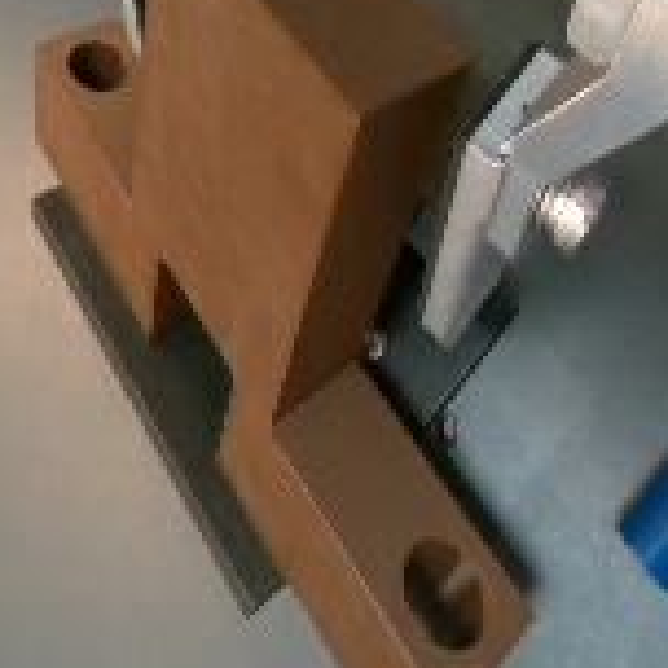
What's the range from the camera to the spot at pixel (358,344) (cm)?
about 17.1 centimetres
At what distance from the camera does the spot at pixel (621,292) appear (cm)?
about 18.1 centimetres
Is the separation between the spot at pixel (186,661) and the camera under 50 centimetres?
yes
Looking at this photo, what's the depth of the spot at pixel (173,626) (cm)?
about 22.4 centimetres
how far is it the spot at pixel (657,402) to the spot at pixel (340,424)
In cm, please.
about 7.8 centimetres
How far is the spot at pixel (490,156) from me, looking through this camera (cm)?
about 10.2 centimetres
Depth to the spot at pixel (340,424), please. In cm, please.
about 16.7 centimetres
